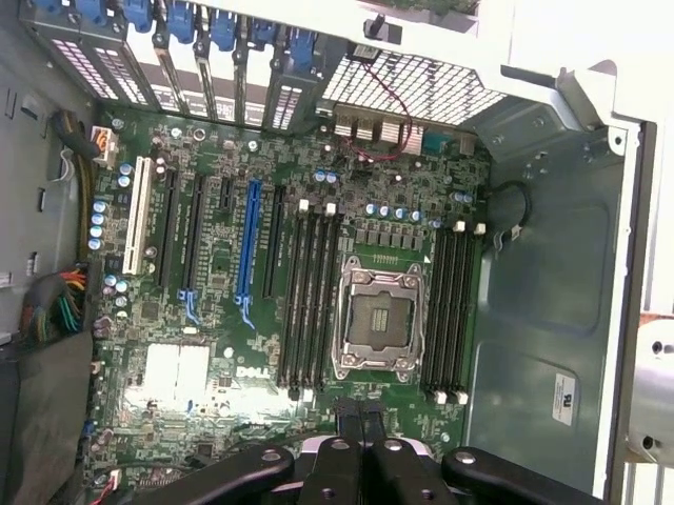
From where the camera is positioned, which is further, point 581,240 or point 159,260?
point 159,260

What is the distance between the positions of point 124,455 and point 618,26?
0.620 meters

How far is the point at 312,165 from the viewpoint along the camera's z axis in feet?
1.120

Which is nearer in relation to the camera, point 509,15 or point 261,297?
point 261,297

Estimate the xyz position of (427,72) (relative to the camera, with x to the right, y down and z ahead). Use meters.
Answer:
(0.054, -0.111, 0.246)

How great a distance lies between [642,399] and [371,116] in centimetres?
37.6

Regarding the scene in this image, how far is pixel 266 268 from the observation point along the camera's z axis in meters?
0.331

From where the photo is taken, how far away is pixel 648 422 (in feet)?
1.303

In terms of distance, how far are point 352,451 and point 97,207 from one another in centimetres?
28.0

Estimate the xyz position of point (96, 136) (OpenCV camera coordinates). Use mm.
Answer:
(-163, -82, 279)

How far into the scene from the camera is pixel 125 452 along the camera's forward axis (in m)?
0.309

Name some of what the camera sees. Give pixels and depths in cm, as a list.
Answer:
- motherboard (211, 316): 32.3 cm
- CPU socket (376, 320): 35.1 cm

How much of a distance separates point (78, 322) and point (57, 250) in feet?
0.165

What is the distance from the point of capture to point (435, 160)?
36.6cm

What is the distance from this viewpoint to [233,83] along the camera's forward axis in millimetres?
250

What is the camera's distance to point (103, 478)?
0.999ft

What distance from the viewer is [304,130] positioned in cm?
33.9
